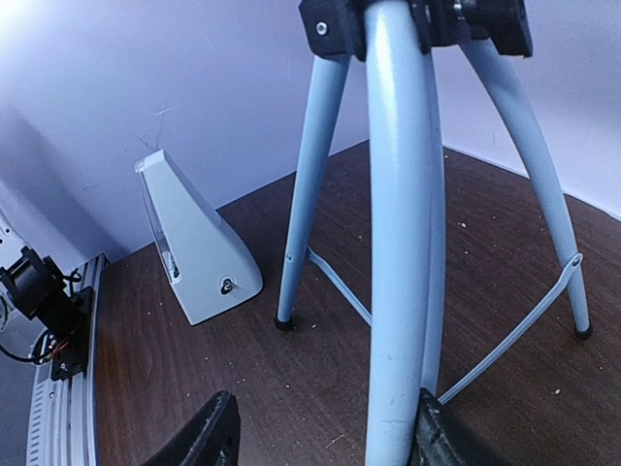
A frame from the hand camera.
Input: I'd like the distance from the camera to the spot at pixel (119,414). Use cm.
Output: 28.6 cm
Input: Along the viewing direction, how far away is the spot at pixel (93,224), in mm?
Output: 568 mm
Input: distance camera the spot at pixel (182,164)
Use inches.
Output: 24.2 in
